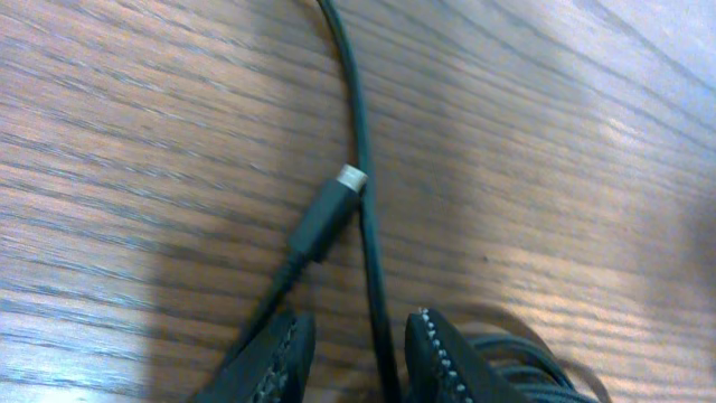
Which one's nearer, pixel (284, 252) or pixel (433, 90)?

Pixel (284, 252).

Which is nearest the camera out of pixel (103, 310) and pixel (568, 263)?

Pixel (103, 310).

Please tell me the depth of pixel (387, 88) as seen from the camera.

4.6 inches.

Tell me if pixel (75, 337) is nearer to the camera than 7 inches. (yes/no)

Yes.

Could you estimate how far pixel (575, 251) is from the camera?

5.5 inches.

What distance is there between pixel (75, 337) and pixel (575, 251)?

6.3 inches.

